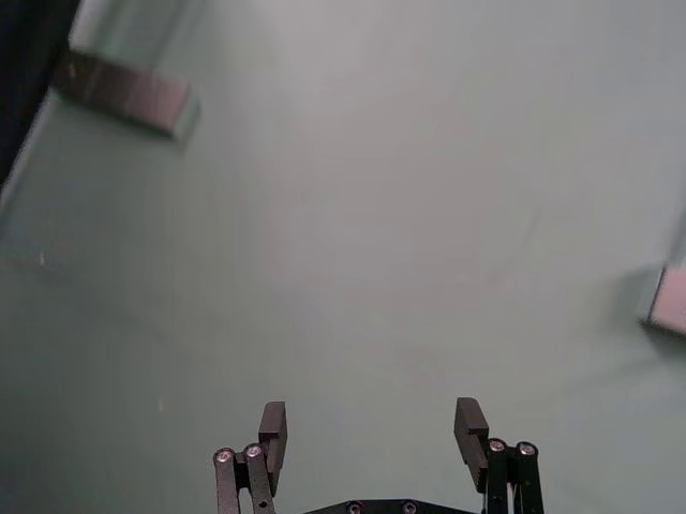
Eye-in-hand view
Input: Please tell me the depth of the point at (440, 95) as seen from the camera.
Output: That's 71.5 centimeters.
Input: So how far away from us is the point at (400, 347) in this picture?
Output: Around 66.7 centimeters.
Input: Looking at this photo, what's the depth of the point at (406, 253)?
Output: Its depth is about 68.6 centimeters.
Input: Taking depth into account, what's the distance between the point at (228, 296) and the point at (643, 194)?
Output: Estimated: 68.9 centimeters.
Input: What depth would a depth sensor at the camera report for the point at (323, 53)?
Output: Looks like 74.6 centimeters.
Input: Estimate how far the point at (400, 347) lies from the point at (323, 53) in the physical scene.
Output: Somewhere around 52.8 centimeters.
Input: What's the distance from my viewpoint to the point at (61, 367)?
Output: Looks like 72.8 centimeters.
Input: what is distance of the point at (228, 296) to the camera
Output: Approximately 71.0 centimeters.
